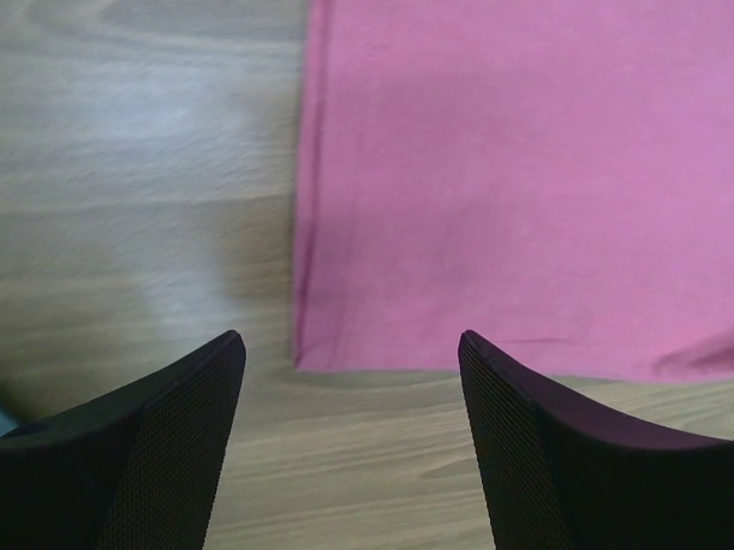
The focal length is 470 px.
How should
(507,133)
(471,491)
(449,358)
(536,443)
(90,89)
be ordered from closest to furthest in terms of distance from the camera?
(536,443) < (90,89) < (507,133) < (449,358) < (471,491)

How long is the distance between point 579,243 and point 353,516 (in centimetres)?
17.5

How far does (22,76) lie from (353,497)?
8.90 inches

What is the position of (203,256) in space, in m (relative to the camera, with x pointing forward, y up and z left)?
(0.189, 0.007, 0.066)

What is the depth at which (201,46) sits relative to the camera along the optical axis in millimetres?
168

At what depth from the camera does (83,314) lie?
0.190 m

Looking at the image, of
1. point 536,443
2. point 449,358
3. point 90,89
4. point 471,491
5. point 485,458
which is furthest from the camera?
point 471,491

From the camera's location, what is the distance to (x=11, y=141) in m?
0.168

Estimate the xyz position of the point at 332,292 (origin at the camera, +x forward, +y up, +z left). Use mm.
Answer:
(201, -7, 15)

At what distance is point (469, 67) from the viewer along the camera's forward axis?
0.182 metres

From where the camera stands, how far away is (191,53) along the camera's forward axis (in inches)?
6.61

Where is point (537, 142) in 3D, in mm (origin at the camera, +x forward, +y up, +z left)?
(194, 55, -70)

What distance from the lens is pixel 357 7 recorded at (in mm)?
171

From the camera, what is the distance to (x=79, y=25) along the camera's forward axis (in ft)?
0.528

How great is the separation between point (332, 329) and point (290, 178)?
0.067m

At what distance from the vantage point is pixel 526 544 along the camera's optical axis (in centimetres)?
8.7

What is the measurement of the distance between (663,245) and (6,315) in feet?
0.935

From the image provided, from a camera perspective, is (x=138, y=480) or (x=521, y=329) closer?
(x=138, y=480)

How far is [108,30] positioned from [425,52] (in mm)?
113

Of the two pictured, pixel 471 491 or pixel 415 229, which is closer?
pixel 415 229

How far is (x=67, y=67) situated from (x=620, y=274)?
240mm

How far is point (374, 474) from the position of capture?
0.233 metres

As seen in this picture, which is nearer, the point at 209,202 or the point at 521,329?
the point at 209,202
